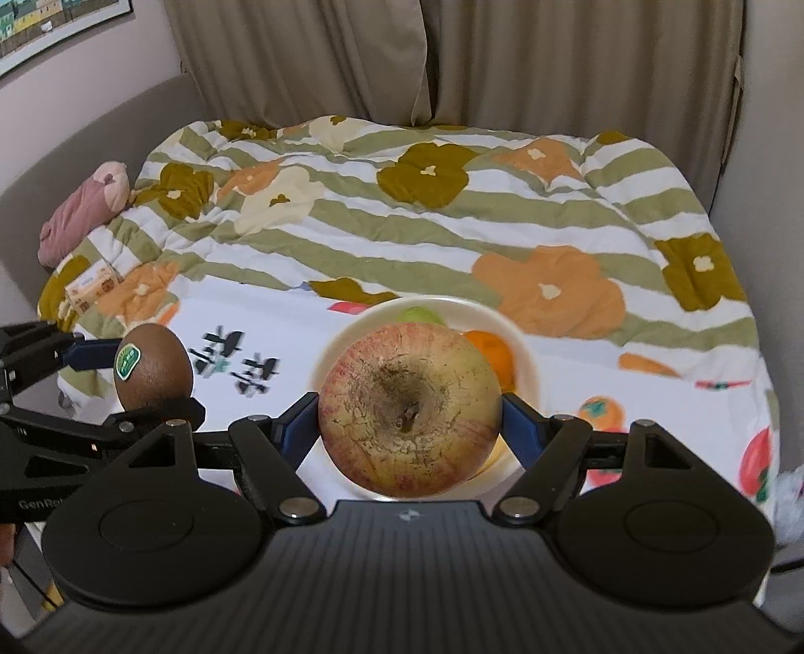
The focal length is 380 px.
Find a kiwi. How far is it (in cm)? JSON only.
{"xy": [152, 364], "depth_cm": 14.7}
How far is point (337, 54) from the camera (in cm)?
109.6
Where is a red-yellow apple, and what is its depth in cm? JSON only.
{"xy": [408, 405], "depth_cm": 11.6}
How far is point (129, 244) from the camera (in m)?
0.843
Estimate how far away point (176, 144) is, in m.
1.088
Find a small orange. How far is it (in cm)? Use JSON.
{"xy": [501, 357], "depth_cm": 29.5}
